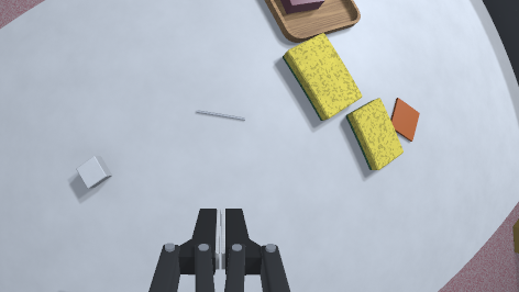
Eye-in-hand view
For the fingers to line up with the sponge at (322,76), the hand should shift fourteen centimetres right.
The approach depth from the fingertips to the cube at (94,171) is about eighteen centimetres.
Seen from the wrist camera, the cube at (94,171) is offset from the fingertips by sixteen centimetres left.
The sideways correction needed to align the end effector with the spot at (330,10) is eighteen centimetres right.
